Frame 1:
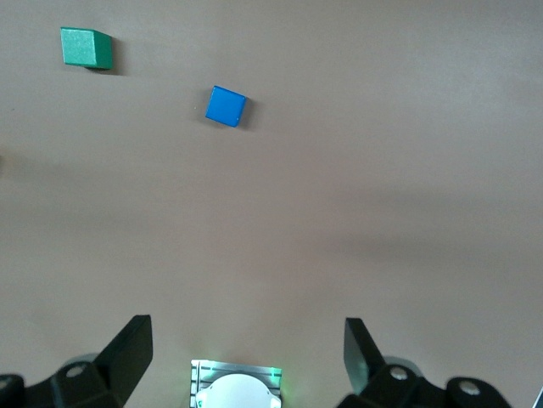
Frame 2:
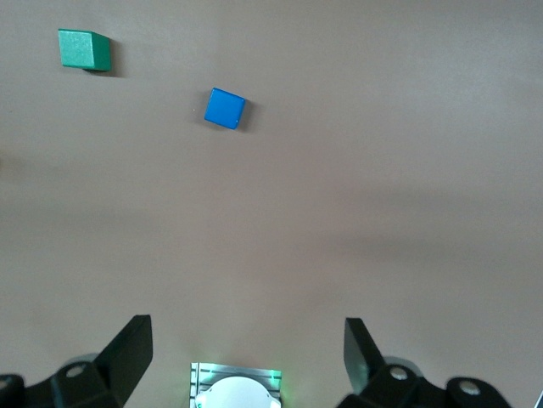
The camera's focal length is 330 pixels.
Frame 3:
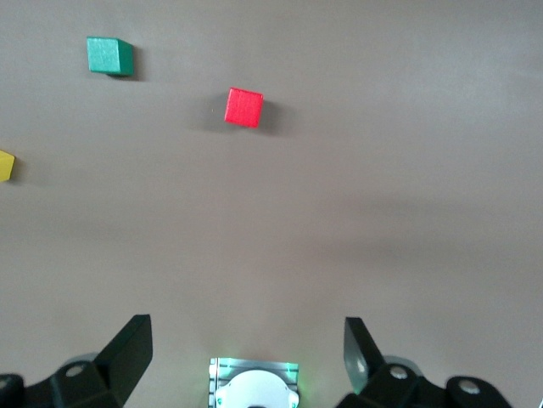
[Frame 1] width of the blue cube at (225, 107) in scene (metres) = 0.052
